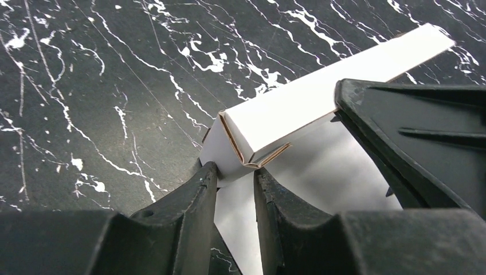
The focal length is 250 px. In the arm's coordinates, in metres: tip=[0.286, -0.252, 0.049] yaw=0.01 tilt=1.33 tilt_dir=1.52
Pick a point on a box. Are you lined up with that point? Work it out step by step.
Box: at (252, 133)
Spot straight below the gripper: (234, 169)
Error right in the image ≈ -0.004 m
Error up in the image ≈ 0.001 m
Image right, in the arm's axes = (cos(yaw), sin(yaw)) = (cos(0.01), sin(0.01)) = (1.000, 0.010)
Image up, in the arm's axes = (-sin(yaw), cos(yaw)) = (-0.010, 1.000)
Move = error right × image right + error up × image up = -0.004 × (1.000, 0.010) + 0.001 × (-0.010, 1.000) = (-0.004, 0.001) m
Target = tip + move = (0.286, -0.252) + (-0.004, 0.001) = (0.282, -0.251) m
Length of the move = √((-0.004)² + 0.001²) = 0.004 m
Lined up (within 0.02 m)? 0.004 < 0.02, so yes
